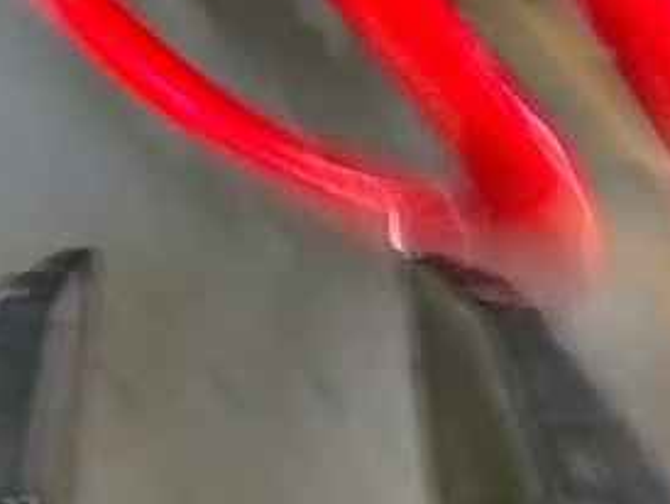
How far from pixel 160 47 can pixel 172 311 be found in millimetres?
66

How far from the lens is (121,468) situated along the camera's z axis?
0.759ft

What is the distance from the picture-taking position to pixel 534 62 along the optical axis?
0.578 ft

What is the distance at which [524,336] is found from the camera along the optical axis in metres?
0.117

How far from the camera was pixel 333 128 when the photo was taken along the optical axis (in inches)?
6.93

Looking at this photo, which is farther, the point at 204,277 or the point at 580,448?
the point at 204,277

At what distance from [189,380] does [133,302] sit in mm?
29

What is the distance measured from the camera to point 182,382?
0.215 metres

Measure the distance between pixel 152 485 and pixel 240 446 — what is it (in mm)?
25

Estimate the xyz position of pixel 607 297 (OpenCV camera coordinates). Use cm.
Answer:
(6.0, 1.0, 22.8)

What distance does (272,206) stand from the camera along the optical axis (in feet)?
0.607

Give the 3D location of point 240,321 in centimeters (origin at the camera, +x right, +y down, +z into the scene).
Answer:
(-2.0, 1.5, 20.5)

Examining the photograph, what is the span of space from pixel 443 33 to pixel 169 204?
0.073 m

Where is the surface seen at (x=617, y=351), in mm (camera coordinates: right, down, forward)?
(66, 23, 243)

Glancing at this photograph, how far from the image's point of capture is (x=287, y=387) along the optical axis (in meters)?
0.224

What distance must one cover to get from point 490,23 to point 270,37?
3.7cm

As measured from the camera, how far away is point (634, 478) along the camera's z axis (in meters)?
0.096

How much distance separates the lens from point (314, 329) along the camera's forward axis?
0.212 m
